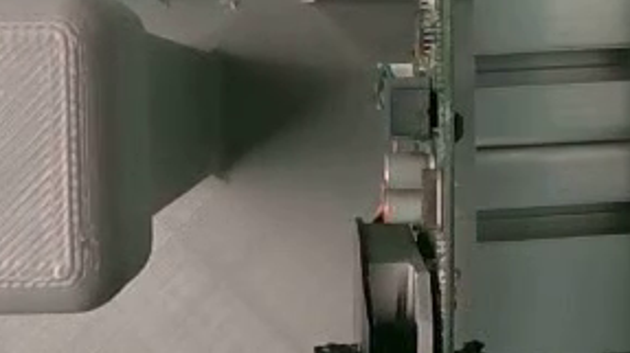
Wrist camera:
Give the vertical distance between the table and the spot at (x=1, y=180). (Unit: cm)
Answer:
14.3
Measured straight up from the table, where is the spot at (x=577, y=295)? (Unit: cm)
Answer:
0.0
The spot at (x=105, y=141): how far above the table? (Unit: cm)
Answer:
14.0
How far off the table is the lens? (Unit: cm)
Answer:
21.9
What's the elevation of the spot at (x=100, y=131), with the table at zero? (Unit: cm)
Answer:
14.1
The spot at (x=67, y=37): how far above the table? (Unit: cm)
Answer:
14.3
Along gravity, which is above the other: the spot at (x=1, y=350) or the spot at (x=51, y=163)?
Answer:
spot at (x=51, y=163)
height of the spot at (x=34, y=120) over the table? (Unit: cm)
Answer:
14.3
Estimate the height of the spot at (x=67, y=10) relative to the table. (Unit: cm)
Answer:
14.2
